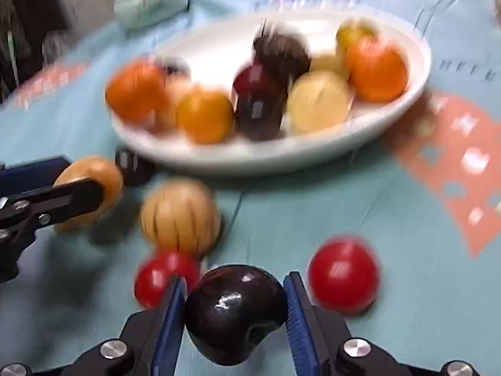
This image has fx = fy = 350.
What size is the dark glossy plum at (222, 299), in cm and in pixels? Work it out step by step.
True size ≈ 2.9 cm
Edge pixels: (201, 277), (262, 340)
Size in pixels = √((262 − 201)² + (340 − 277)²) = 88 px
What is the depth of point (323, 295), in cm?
13.0
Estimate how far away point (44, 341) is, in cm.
16.2
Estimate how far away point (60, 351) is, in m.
0.156
